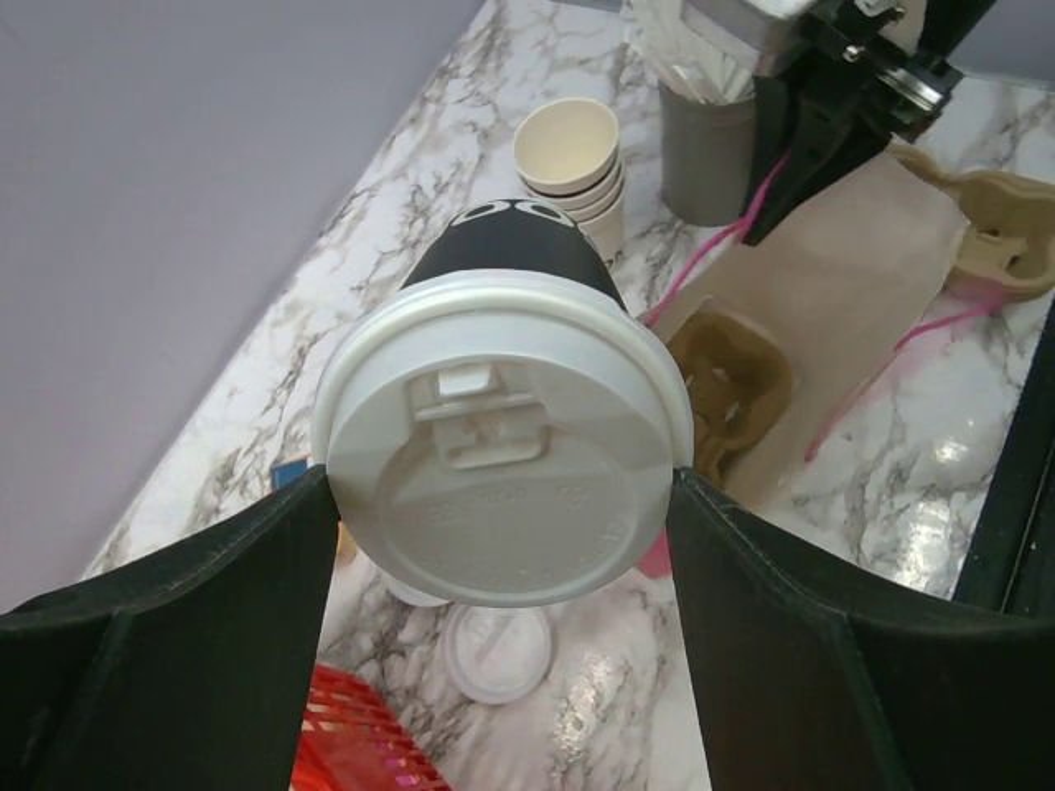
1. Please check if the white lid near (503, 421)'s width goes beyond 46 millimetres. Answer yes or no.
yes
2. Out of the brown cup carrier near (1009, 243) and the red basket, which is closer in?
the red basket
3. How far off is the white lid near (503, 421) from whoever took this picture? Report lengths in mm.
132 millimetres
